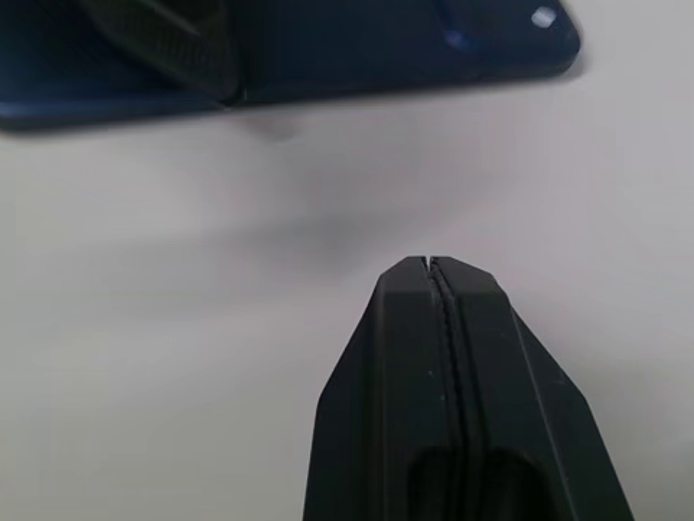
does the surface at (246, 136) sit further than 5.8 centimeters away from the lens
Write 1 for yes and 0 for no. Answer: 1
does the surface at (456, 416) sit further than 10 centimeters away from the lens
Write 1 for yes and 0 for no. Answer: 0
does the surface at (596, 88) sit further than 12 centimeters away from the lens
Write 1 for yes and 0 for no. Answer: 1
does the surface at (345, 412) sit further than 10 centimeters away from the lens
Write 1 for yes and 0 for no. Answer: 0
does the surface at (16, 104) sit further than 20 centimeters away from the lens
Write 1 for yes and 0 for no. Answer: 0
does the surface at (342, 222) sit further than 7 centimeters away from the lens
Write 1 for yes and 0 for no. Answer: 1
